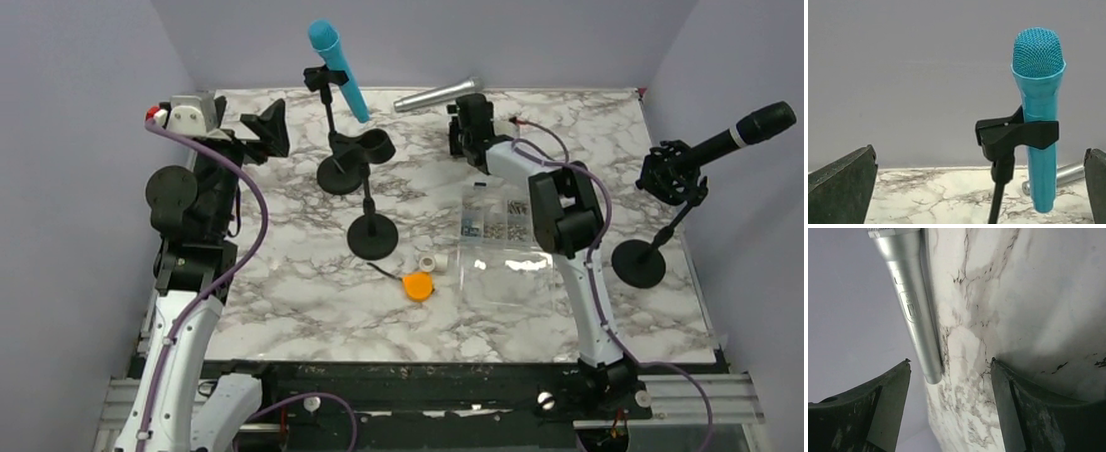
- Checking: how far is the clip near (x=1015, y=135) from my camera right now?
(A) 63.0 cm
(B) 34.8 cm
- B
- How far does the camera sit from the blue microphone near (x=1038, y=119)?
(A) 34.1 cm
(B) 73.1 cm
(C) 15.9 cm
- A
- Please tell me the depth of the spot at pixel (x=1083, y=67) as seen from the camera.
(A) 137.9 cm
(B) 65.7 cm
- B
